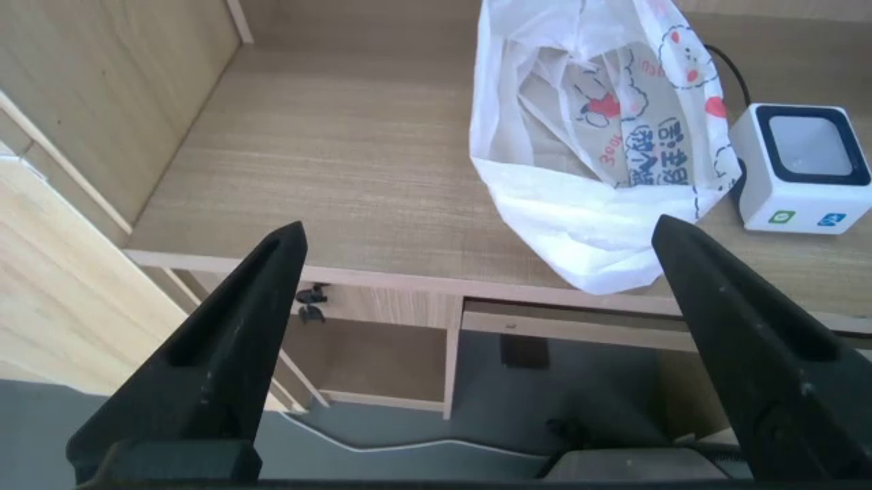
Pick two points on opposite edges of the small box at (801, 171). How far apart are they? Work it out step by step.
Physical span: about 12.2 cm
Endpoints: (801, 106), (801, 232)
Span in the image = 232 - 106 = 126 px
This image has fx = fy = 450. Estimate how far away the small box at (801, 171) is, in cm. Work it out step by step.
Distance = focal length * physical span / span in the image = 450 * 12.2 / 126 = 43.6 cm
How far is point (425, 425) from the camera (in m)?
1.020
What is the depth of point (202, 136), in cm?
49.4
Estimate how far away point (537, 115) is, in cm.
51.3
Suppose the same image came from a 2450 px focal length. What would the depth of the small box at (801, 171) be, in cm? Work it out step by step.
Distance = focal length * physical span / span in the image = 2450 * 12.2 / 126 = 237.2 cm
